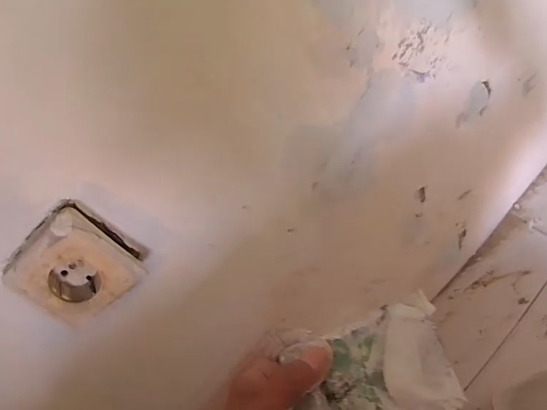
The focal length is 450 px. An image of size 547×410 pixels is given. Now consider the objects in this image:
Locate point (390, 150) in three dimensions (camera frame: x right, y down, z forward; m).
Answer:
(0.116, -0.054, 0.434)

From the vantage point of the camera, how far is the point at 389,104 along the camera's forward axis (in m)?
0.393

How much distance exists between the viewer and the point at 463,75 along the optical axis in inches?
16.81

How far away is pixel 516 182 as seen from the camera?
2.264 ft

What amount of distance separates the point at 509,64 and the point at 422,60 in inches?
6.71

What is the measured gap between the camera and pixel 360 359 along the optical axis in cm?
26.3

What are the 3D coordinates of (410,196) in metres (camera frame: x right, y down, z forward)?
(0.157, -0.009, 0.503)

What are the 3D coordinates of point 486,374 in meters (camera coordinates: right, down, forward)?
(0.325, 0.282, 0.621)

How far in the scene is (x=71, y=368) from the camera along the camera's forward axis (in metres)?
0.334

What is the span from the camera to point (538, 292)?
25.43 inches

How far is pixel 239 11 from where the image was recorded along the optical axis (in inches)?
10.50

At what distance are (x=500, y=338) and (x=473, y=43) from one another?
49.0 cm

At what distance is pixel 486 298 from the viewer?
2.274 ft

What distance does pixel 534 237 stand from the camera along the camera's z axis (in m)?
0.693

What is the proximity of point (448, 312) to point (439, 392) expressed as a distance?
557mm
